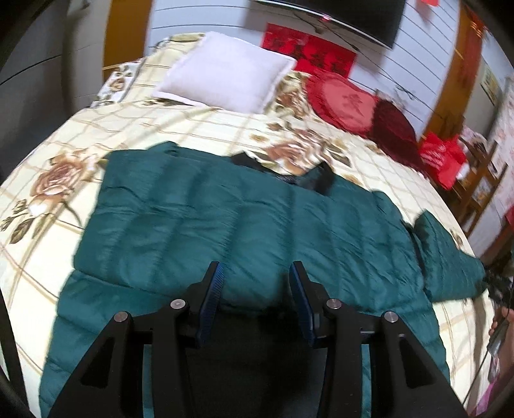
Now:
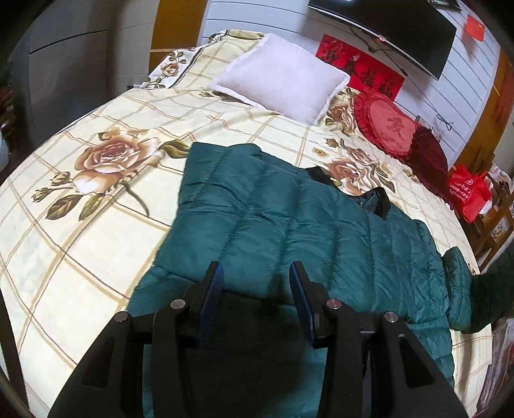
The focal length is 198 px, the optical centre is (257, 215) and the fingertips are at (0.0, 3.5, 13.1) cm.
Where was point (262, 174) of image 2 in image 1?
[167, 169]
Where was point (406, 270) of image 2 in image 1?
[353, 248]
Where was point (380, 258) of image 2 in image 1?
[309, 238]
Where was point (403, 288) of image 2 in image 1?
[346, 272]
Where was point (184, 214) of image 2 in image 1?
[92, 219]
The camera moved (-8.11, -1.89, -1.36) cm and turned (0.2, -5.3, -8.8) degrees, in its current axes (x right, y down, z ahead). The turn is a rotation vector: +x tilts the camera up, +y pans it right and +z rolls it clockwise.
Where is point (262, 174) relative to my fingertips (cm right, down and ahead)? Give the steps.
Same point in image 1: (167, 169)
Lens distortion: too large to triangulate
Estimated depth ~ 22.6 cm
Right of the camera = (x - centre x) * depth / focal length = (262 - 257) * 22.6 / 198 = 0.6 cm
Down from the camera = (y - centre y) * depth / focal length = (174 - 215) * 22.6 / 198 = -4.7 cm
Offset = (right, down, depth) - fingertips = (0.6, -4.7, 22.6) - (0.0, 3.5, 13.1) = (0.6, -8.2, 9.5) cm
Would the fingertips close on that exact spot? no
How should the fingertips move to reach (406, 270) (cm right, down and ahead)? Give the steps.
Same point in image 1: (353, 248)
Lens distortion: too large to triangulate
Estimated depth ~ 19.7 cm
Right of the camera ~ 19.6 cm
Down from the camera ~ 7.2 cm
Offset = (right, down, depth) - fingertips = (19.6, 7.2, 19.7) - (0.0, 3.5, 13.1) = (19.6, 3.7, 6.6) cm
Would the fingertips close on that exact spot? no
